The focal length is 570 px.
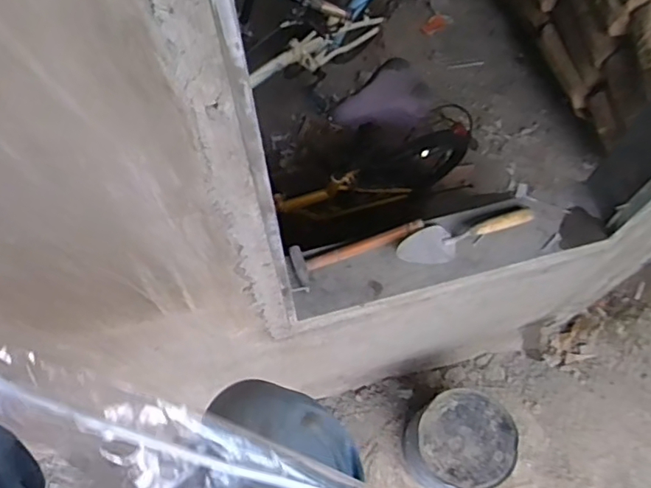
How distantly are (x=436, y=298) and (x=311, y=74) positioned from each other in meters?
1.30

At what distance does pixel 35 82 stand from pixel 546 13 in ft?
7.19

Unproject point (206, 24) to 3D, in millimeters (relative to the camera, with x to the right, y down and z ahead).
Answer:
(-86, -157, 403)

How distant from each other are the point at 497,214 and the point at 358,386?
978 millimetres

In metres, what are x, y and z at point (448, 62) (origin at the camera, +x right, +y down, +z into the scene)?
(0.531, -0.786, 2.466)

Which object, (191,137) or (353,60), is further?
(353,60)

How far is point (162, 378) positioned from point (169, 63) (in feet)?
2.84

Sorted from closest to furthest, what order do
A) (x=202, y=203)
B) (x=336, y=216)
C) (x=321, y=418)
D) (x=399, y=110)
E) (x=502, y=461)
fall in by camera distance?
(x=321, y=418)
(x=202, y=203)
(x=399, y=110)
(x=502, y=461)
(x=336, y=216)

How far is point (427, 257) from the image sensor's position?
3.716ft

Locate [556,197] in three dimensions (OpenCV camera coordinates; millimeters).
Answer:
(493, -99, 1228)

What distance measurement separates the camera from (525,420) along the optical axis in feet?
6.29

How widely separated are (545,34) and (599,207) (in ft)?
4.32

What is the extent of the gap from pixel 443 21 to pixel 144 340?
2.10 m

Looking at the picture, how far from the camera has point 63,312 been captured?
77.3cm

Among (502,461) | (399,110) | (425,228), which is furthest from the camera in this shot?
(502,461)

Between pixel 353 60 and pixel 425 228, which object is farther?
pixel 353 60

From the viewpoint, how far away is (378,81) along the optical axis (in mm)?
1334

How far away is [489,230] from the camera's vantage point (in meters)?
1.16

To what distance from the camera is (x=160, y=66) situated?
42.6 centimetres

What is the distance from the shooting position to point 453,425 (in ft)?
5.27

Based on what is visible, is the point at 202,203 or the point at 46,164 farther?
the point at 202,203

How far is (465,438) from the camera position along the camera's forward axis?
1.58 meters

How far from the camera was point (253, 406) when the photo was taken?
18.51 inches
